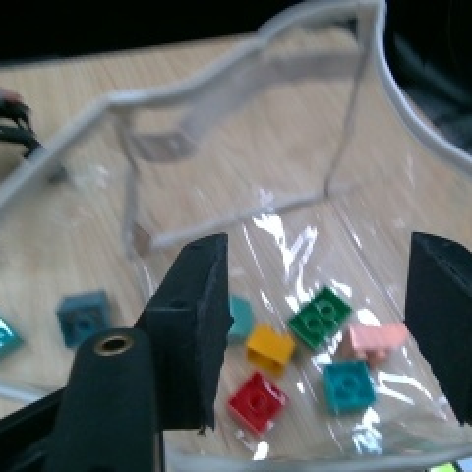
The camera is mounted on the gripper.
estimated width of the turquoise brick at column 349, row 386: 3.5 centimetres
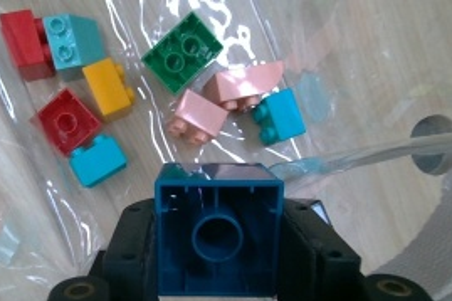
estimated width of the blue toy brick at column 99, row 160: 3.0 centimetres
